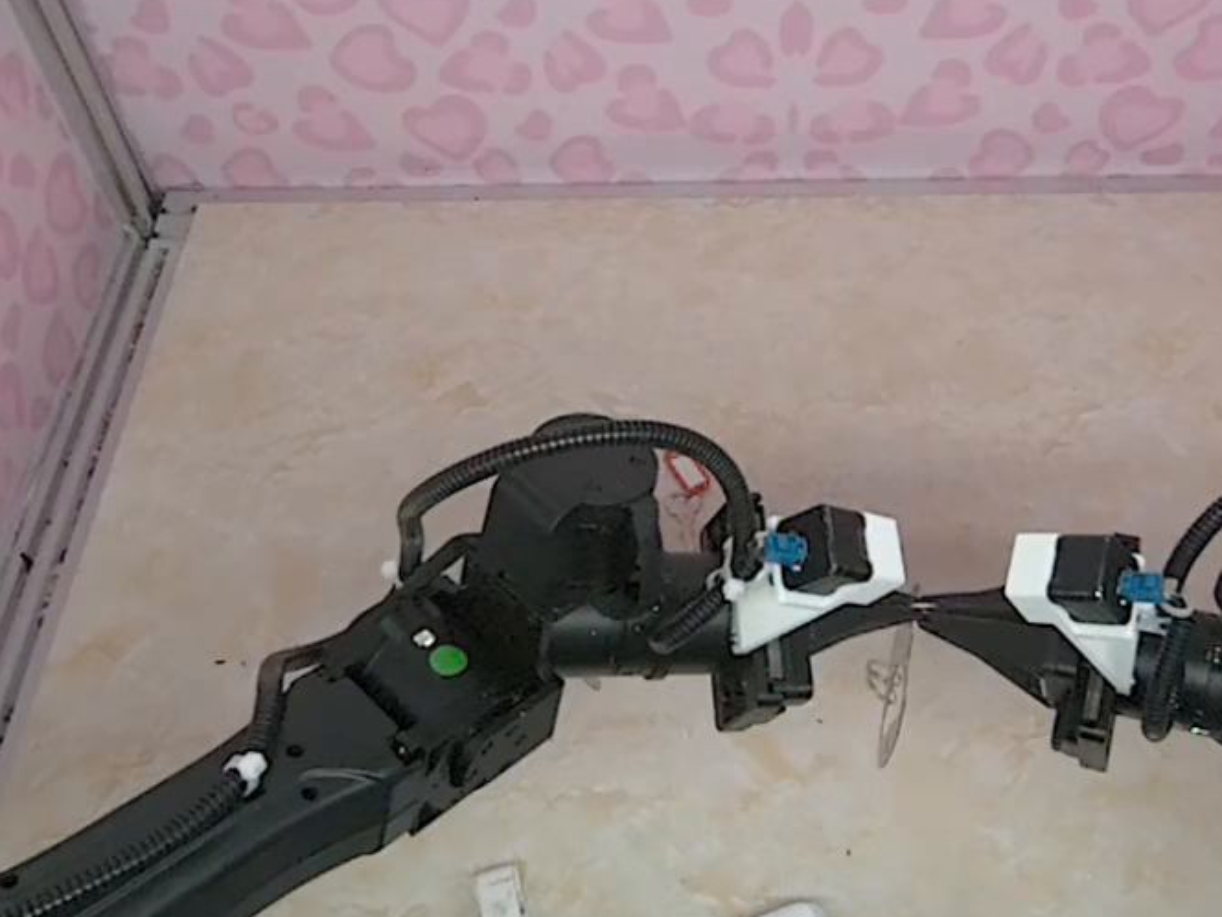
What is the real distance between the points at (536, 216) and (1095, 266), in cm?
48.9
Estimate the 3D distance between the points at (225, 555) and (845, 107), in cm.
61.8
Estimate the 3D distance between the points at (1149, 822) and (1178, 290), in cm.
46.1
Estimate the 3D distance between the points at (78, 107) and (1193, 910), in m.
1.040
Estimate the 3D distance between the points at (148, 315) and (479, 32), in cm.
37.4
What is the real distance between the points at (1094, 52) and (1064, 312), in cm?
21.8
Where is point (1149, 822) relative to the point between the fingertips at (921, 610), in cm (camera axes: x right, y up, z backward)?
17.0, -17.3, -17.7
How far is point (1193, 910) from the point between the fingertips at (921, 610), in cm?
32.3
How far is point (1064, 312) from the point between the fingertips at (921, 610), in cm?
50.4
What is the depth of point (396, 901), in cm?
84.8
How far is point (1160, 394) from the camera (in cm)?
108.6
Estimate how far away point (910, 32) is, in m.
1.136
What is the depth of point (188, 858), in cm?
47.7
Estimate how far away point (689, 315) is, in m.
1.144
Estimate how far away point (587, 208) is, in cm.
122.4
